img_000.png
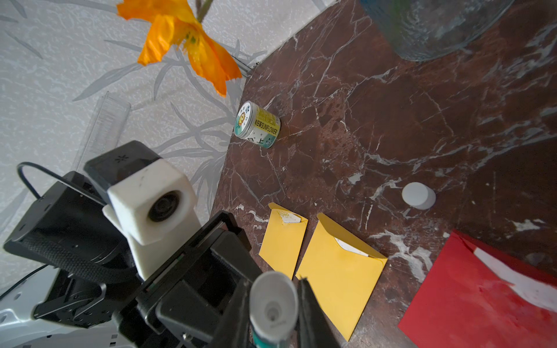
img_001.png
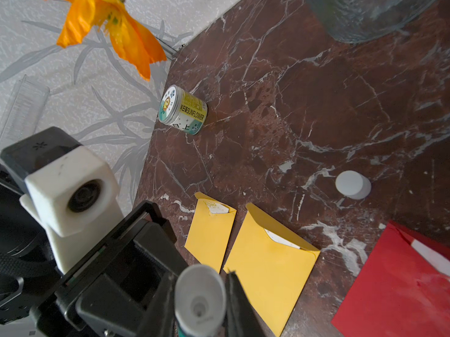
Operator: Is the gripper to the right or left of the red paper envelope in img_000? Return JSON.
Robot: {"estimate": "left"}
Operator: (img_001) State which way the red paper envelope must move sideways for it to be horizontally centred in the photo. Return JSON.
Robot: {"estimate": "left"}
